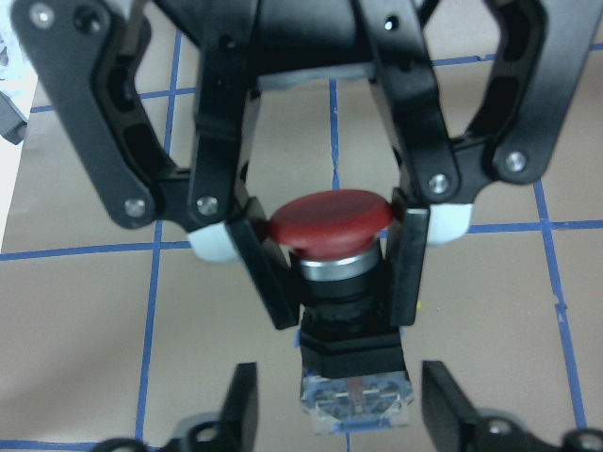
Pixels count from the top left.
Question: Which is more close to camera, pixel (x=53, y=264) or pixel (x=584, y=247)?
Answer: Pixel (x=584, y=247)

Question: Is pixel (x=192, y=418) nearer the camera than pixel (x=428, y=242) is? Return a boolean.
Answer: False

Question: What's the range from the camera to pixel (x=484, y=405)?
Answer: ~45.6 centimetres

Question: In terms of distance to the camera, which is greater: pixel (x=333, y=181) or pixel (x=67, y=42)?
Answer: Pixel (x=333, y=181)

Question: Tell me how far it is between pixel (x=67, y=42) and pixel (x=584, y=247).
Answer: ~54.0 centimetres

